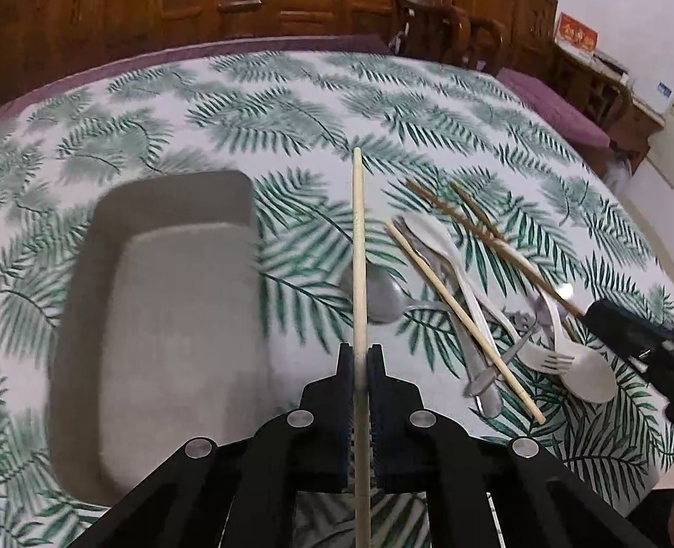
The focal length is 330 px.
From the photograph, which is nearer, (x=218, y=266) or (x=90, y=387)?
(x=90, y=387)

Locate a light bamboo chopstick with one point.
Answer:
(358, 251)

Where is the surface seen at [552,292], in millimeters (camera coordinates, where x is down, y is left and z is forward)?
(15, -172, 224)

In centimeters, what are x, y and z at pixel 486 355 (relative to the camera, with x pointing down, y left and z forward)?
(5.6, -10.1, 20.3)

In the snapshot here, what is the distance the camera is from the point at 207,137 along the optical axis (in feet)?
1.089

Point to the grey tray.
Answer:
(94, 294)

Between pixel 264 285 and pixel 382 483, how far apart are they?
176 mm

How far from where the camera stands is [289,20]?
0.929 meters

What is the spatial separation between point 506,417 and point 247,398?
0.166m

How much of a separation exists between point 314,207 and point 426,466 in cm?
23.8

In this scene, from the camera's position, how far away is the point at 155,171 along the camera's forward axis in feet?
0.954

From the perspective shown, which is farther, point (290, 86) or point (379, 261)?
point (290, 86)

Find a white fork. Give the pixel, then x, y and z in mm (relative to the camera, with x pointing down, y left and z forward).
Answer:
(544, 356), at (62, -154, 206)

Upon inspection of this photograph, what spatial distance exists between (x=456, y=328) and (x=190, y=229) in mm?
216

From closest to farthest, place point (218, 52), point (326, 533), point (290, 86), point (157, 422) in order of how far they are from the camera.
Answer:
1. point (326, 533)
2. point (157, 422)
3. point (290, 86)
4. point (218, 52)

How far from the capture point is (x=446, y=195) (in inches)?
12.15

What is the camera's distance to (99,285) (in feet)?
0.613

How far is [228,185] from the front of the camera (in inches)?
8.64

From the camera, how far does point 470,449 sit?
0.065 meters

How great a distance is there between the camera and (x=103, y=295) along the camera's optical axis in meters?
0.192
